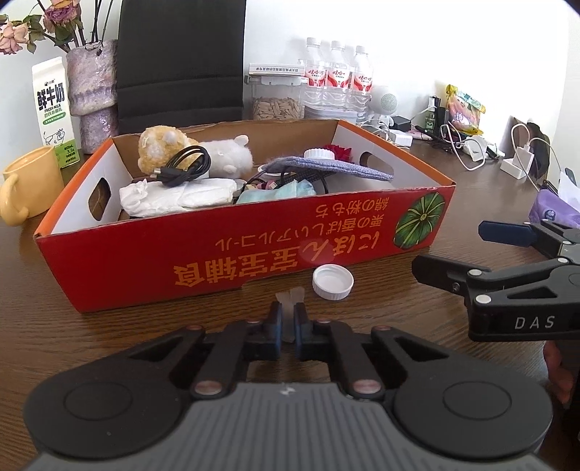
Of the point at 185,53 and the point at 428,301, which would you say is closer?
the point at 428,301

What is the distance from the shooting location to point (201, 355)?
8.1cm

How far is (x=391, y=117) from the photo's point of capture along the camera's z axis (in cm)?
66.5

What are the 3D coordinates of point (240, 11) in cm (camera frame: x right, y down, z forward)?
(-8.7, -42.0, 35.4)

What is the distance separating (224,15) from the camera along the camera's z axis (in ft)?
1.163

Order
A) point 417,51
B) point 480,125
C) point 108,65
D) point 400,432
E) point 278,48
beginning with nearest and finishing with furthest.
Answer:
point 400,432 < point 108,65 < point 278,48 < point 417,51 < point 480,125

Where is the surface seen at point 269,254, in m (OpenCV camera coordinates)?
(-0.012, 0.008, 0.176)

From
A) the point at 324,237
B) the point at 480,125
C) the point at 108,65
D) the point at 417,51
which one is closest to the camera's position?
the point at 324,237

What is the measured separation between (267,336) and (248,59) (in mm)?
615

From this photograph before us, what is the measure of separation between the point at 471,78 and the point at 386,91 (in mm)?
406

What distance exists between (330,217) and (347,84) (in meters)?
0.531

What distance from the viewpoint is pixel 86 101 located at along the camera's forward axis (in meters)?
0.361

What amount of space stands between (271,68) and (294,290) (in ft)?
1.295

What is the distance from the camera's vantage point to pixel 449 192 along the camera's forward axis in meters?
0.207

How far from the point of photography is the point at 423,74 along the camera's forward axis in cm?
60.3

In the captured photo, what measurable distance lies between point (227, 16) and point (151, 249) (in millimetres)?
469

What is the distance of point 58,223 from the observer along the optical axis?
0.438ft

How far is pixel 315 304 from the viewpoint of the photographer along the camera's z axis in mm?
184

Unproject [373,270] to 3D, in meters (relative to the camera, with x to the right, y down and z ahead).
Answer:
(0.070, 0.023, 0.216)

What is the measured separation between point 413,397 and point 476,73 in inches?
40.53

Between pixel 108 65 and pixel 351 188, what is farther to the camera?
pixel 108 65

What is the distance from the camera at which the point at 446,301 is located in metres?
0.191

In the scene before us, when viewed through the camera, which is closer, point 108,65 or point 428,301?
point 428,301
